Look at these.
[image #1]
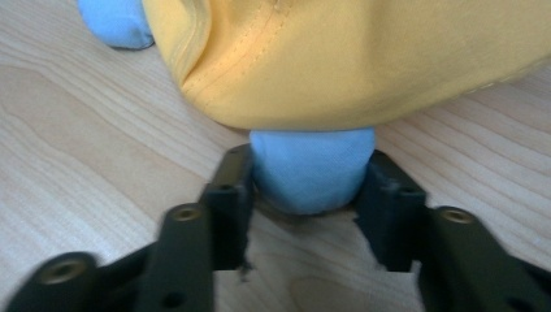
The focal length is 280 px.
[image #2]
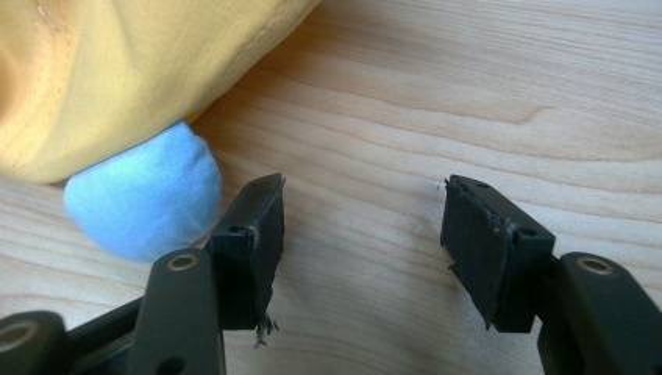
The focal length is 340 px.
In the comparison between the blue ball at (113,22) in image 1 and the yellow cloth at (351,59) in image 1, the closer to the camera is the yellow cloth.
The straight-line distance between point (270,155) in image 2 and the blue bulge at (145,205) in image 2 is 0.05m.
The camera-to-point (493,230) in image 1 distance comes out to 0.11m.
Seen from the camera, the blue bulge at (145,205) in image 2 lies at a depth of 0.09m.
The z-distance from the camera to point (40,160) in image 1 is 0.12m.
